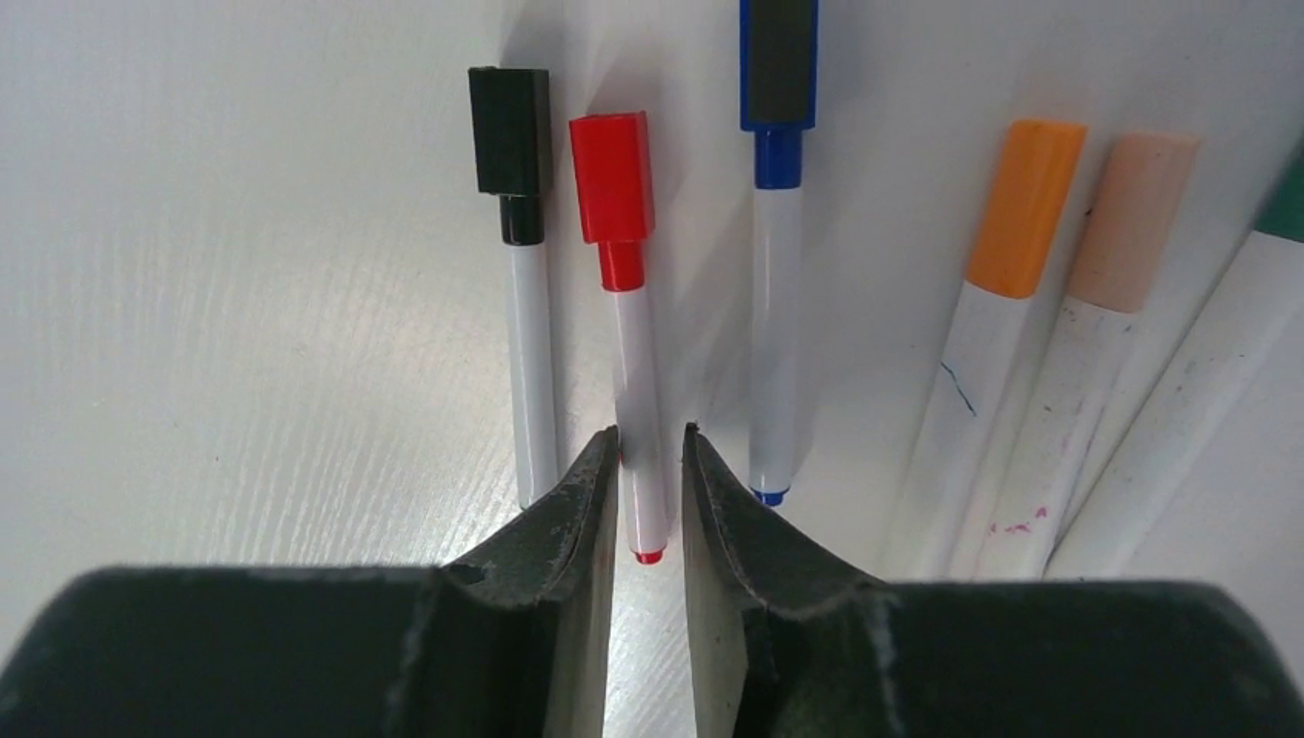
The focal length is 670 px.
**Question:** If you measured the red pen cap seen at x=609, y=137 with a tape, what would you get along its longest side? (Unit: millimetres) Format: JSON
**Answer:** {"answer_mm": 33}

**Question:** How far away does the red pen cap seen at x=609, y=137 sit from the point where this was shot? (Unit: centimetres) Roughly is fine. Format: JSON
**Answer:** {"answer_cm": 12}

